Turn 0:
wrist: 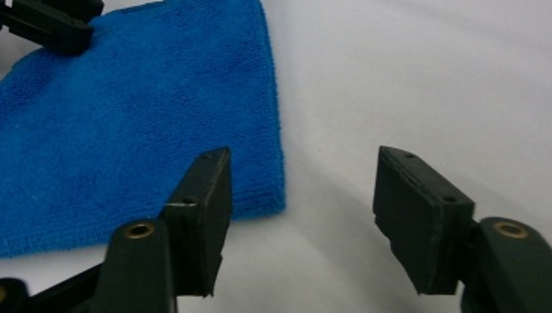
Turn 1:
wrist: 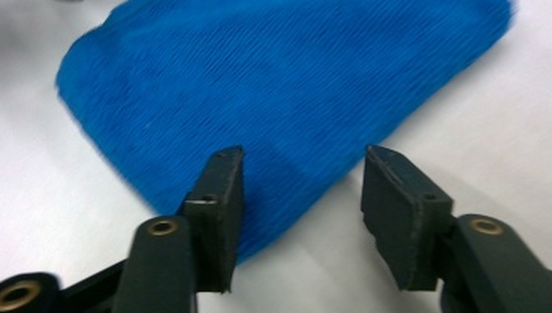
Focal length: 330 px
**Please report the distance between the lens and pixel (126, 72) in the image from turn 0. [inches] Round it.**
8 inches.

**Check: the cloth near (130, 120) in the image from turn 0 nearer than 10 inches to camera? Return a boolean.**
True

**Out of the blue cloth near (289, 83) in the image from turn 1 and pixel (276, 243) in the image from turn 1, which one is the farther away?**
The blue cloth near (289, 83) in the image from turn 1.

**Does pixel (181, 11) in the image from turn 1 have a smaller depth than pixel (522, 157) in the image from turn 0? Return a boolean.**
False

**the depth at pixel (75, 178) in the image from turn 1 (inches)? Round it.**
6 inches.

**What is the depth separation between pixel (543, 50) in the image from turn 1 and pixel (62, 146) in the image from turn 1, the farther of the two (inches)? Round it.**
1 inch.

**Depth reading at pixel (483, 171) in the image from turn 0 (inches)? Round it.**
5 inches.

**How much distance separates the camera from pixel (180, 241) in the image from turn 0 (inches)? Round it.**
3 inches.

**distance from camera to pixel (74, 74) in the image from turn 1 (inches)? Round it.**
7 inches.

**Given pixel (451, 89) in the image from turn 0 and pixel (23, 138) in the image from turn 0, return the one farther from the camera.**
Pixel (23, 138) in the image from turn 0.

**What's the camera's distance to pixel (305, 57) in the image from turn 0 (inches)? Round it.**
7 inches.

